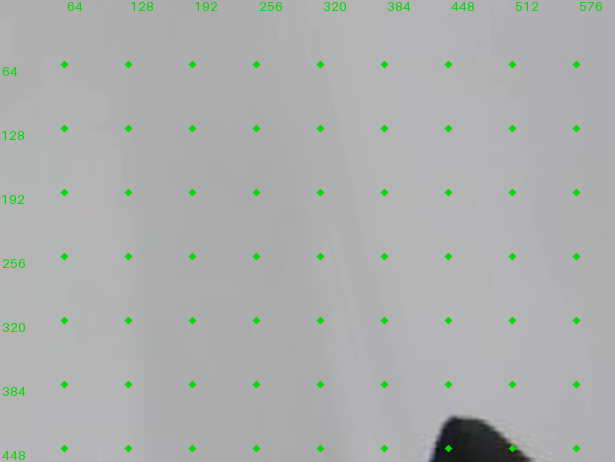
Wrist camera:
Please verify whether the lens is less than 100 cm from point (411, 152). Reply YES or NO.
YES.
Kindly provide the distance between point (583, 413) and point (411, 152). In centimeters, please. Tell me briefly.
11.5 cm or so.
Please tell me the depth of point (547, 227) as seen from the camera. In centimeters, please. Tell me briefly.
39.2 cm from the camera.
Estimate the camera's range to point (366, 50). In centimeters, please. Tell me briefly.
Roughly 45.1 cm.
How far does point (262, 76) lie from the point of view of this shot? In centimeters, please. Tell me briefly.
Maybe 44.2 cm.
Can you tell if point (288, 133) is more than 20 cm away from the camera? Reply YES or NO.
YES.
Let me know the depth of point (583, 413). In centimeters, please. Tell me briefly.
Around 34.5 cm.
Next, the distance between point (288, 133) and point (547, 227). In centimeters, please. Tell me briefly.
Just about 9.7 cm.
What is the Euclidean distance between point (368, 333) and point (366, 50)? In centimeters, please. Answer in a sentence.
It comes to 13.4 cm.
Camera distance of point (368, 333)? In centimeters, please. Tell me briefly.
Around 36.3 cm.
